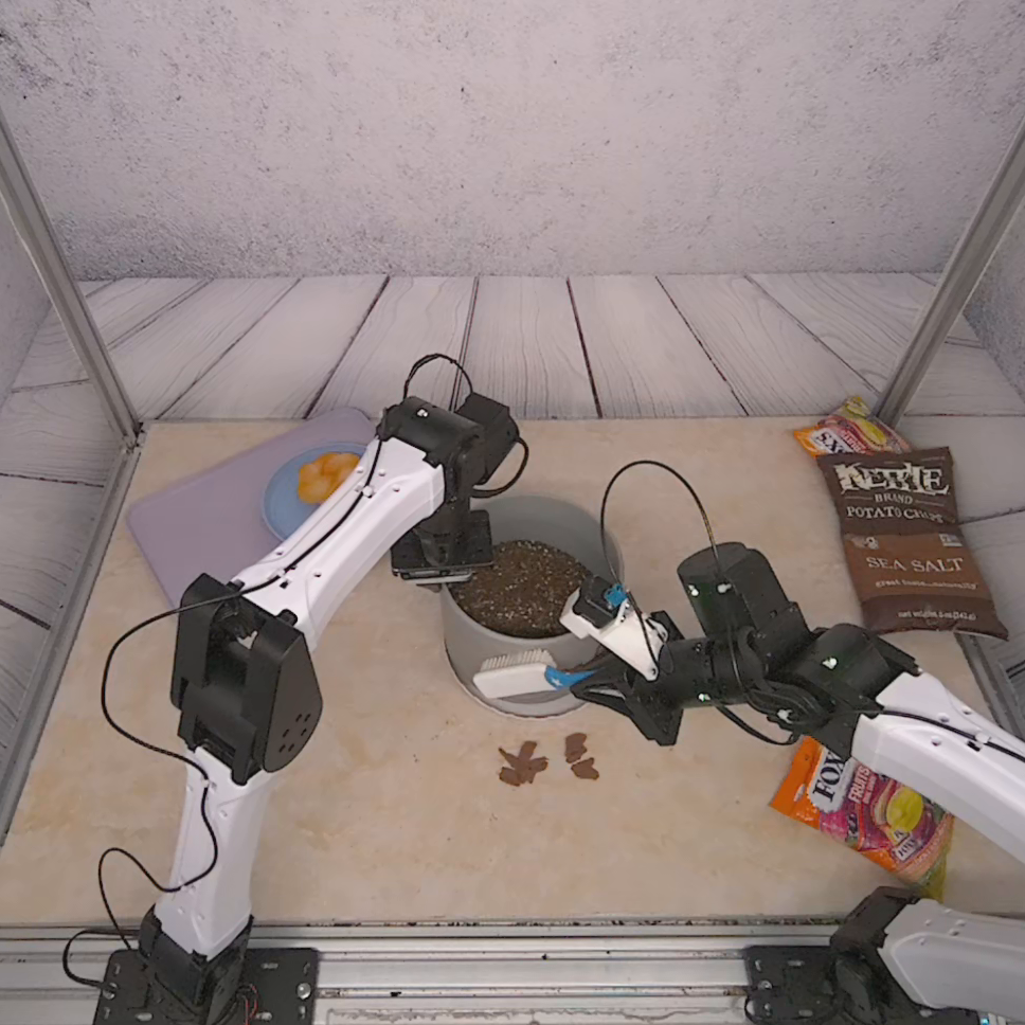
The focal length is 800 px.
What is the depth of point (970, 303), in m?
1.069
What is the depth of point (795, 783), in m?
0.869
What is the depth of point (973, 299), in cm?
106.3
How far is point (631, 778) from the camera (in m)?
0.880
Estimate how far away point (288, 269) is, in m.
1.076
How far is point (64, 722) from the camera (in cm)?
93.5
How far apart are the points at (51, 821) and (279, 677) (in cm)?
53.2
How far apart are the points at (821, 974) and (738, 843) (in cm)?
13.0
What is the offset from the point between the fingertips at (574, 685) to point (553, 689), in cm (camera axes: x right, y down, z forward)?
-1.8, 0.8, 1.7
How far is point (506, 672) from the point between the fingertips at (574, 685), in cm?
8.5
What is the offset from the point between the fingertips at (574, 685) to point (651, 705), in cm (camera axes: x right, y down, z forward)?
5.1, -0.7, -9.3
